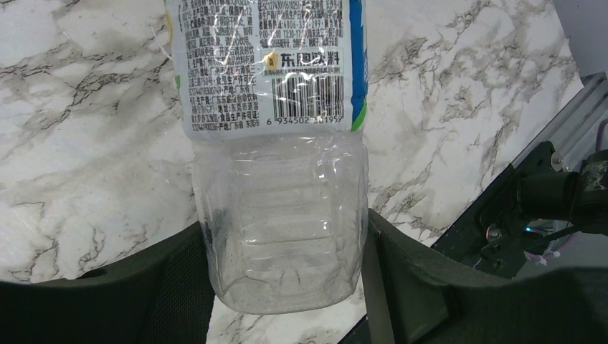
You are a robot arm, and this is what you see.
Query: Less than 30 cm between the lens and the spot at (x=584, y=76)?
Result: nope
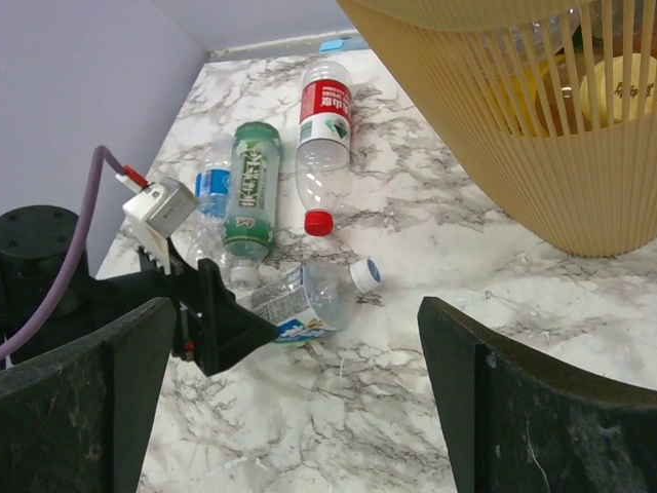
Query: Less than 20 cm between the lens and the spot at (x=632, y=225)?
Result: nope
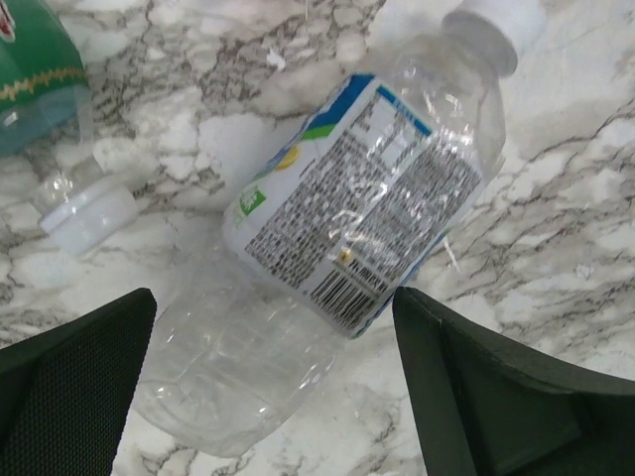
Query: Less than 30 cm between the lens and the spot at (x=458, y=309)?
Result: yep
